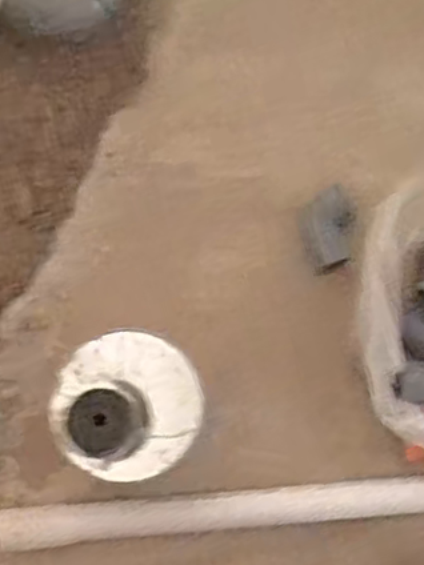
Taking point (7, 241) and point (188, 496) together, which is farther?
point (7, 241)

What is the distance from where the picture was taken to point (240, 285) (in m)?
0.643

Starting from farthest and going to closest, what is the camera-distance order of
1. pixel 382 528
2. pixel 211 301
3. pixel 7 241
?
pixel 7 241 → pixel 211 301 → pixel 382 528

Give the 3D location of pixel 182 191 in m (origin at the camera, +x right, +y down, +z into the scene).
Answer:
(-0.023, -0.074, 0.656)

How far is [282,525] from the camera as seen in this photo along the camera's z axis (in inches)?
23.52

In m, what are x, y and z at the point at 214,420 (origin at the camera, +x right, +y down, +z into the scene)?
(0.002, 0.108, 0.635)

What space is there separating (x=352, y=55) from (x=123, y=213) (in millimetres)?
230

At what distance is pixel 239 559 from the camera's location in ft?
1.959

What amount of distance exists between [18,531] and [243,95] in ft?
1.226

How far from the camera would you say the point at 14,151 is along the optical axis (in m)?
0.762

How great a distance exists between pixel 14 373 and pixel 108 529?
14.0 centimetres

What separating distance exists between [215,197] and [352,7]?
20.1 cm

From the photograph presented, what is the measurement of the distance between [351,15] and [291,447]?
1.184 ft

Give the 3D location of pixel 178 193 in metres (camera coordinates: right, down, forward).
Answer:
(-0.026, -0.072, 0.657)

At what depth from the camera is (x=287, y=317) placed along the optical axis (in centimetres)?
63.5

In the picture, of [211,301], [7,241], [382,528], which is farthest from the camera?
[7,241]

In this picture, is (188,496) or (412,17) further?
(412,17)

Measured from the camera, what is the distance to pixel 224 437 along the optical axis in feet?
2.083

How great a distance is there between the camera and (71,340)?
64.7 cm

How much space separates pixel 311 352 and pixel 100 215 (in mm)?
201

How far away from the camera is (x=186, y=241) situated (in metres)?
0.652

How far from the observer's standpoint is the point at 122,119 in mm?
674
